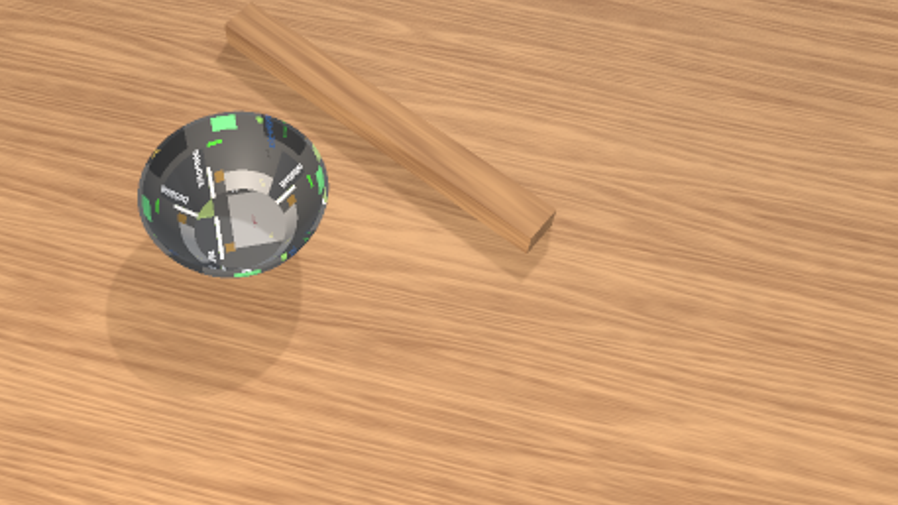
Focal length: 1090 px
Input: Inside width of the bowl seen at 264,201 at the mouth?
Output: about 4.8 inches
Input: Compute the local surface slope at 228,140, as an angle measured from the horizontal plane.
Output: about 63 deg
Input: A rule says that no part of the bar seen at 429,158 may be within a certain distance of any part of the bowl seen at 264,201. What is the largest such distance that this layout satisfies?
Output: about 2.4 inches
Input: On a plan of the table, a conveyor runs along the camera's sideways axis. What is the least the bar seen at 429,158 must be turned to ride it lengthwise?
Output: about 38 deg
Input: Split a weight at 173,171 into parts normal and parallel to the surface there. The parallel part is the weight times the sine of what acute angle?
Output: about 63 deg
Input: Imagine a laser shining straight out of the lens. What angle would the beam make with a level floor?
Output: about 61 deg
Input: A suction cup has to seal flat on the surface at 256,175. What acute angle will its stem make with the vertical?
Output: about 55 deg
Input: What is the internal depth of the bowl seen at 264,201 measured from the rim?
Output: about 2.1 inches
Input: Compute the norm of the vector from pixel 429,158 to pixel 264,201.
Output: about 4.9 inches
